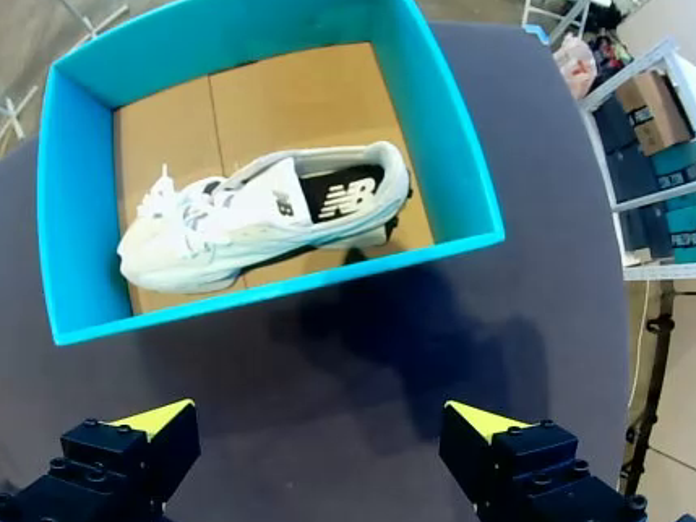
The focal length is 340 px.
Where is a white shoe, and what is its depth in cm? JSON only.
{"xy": [258, 218], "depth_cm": 25.2}
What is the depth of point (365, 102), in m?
0.36
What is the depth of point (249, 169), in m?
0.26
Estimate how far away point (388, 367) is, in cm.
36.3
